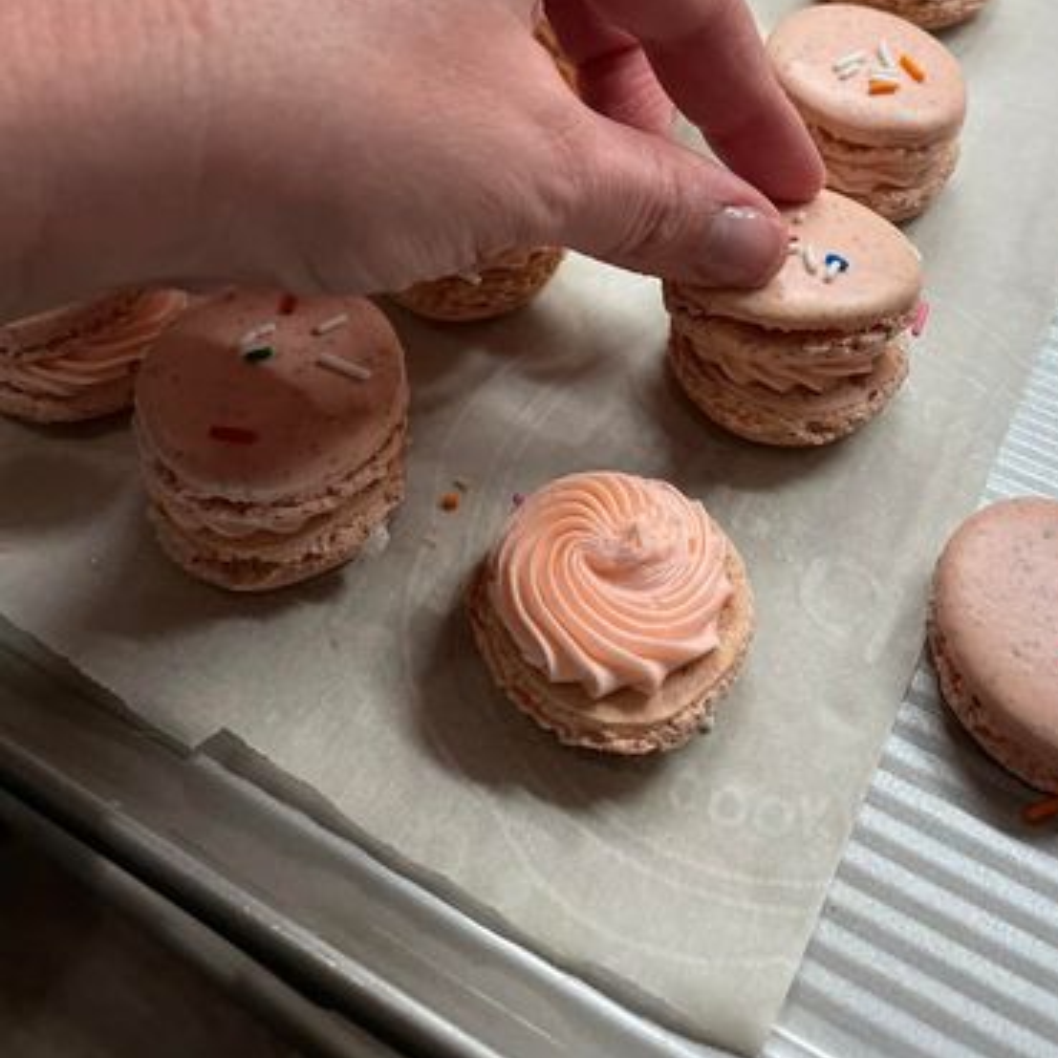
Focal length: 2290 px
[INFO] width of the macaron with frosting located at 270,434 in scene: 48mm
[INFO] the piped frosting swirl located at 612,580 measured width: 37mm
